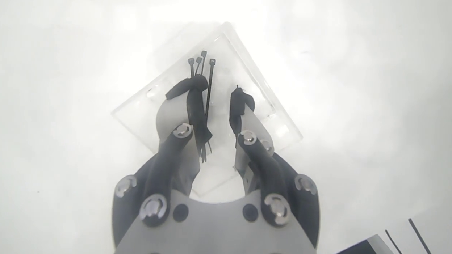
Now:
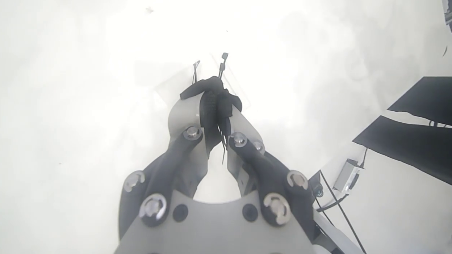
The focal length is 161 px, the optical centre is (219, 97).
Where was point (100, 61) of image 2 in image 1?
[45, 65]
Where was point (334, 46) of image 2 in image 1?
out of view
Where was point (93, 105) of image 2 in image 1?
[54, 127]
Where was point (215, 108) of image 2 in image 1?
moved
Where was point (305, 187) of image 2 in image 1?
on the gripper
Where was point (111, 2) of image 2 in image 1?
out of view
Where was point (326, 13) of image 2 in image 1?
out of view
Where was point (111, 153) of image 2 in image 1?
[92, 184]
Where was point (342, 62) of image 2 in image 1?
out of view
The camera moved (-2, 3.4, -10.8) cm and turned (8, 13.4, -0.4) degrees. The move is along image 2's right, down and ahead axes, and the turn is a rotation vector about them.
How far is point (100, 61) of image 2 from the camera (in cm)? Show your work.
In image 1: (45, 65)
Lens distortion: small
Corrected for the turn = (45, 65) rotated by (-8, -13.4, 0.4) degrees = (-60, 79)
Disparity in x = -60 - 100 = -160 px
Pixels from centre = -60 - 219 = -279 px
Depth = (focal length · move right - pixels from centre · move ahead) / disparity = (161 · (-2) - (-279) · (-10.8)) / (-160) = (-322 - 3013.2) / (-160) = -3335.2 / (-160) = 20.8 cm
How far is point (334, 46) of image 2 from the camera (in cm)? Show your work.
In image 1: out of view, so can't triangulate
Estimated depth ≈ 29.0 cm
